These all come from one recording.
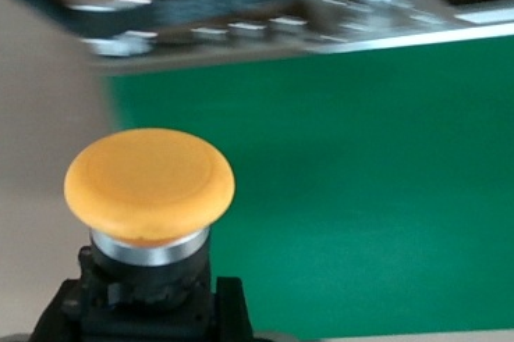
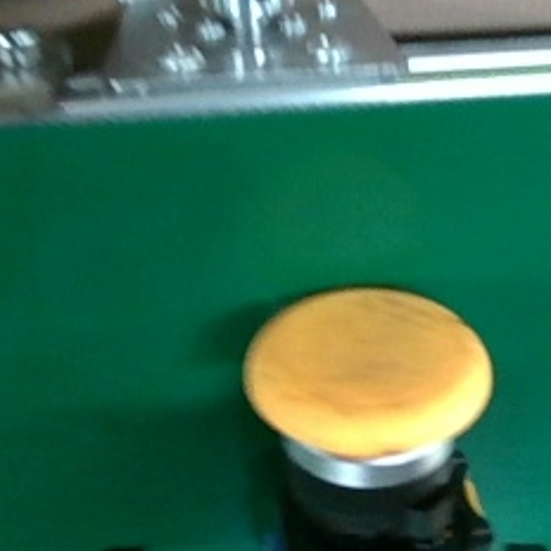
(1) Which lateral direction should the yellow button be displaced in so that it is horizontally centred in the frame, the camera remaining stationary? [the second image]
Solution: left
